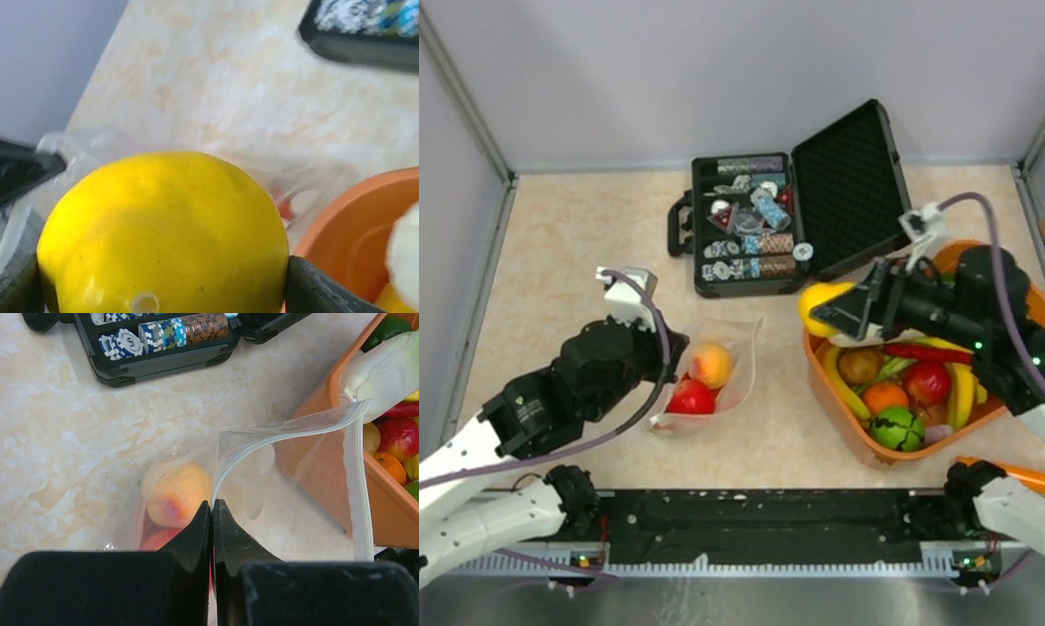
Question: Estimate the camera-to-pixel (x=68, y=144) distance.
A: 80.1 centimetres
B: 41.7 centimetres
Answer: A: 80.1 centimetres

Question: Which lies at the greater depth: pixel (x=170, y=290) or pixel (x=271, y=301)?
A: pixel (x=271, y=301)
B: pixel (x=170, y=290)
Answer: A: pixel (x=271, y=301)

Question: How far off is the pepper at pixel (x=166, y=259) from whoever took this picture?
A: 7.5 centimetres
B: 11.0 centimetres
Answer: B: 11.0 centimetres

